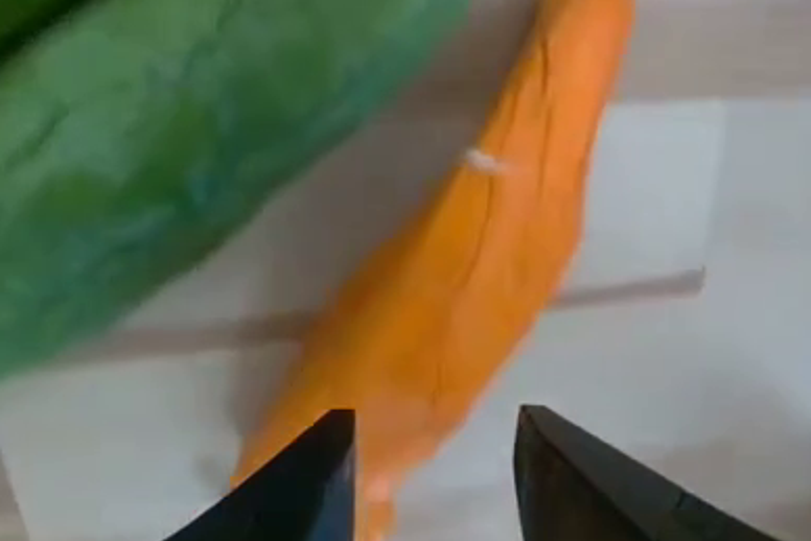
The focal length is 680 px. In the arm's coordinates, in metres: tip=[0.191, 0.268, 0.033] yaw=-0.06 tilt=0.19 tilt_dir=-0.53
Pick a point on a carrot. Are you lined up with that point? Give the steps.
Carrot: pixel (458, 297)
Spot straight below the gripper: (411, 376)
Gap right in the image ≈ 0.009 m
Gap up in the image ≈ 0.015 m
Image right, in the arm's axes = (cos(yaw), sin(yaw)) = (cos(-0.06), sin(-0.06)) = (0.998, -0.060)
Image up, in the arm's axes = (-sin(yaw), cos(yaw)) = (0.060, 0.998)
Move = gap right * image right + gap up * image up = 0.009 * (0.998, -0.060) + 0.015 * (0.060, 0.998) = (0.010, 0.014) m
Goal = tip + move = (0.191, 0.268) + (0.010, 0.014) = (0.201, 0.282) m
Length of the move = sqrt(0.010^2 + 0.014^2) = 0.017 m
Lined up (within 0.02 m)? 0.017 < 0.02, so yes
